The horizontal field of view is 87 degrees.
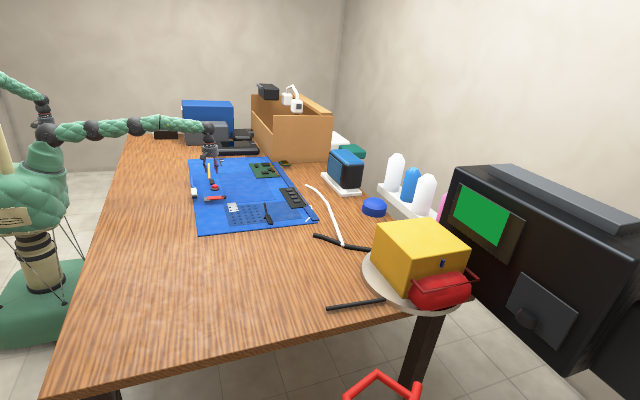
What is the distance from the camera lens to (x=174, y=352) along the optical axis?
101.8cm

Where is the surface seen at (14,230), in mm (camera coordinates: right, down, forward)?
(-1425, 142, 1580)

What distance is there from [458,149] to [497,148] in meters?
0.338

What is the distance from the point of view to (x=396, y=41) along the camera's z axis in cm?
310.2

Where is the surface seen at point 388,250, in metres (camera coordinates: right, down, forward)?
(0.271, 0.200, 1.342)

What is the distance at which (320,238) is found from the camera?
1648 millimetres

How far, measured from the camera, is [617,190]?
161.3 cm

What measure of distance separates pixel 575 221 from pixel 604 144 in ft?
3.010

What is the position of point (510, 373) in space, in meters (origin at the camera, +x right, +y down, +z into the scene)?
(1.081, 0.984, 1.923)

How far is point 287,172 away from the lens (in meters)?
2.379

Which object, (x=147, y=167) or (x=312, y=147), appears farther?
(x=312, y=147)

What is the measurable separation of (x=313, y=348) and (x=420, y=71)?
2.296 m

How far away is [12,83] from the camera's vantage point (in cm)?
181.5

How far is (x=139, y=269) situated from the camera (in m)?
1.332

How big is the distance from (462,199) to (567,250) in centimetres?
41.4

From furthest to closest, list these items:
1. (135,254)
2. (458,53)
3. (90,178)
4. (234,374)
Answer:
1. (90,178)
2. (458,53)
3. (234,374)
4. (135,254)

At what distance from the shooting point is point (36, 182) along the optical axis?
1.567 metres

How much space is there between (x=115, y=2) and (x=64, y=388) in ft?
11.487

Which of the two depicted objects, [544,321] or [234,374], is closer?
[544,321]

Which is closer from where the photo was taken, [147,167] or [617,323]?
[617,323]

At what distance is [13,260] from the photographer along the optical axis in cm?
235.1

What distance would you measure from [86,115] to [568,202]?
409.8cm

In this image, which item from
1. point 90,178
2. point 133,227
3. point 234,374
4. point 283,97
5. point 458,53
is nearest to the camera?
point 133,227
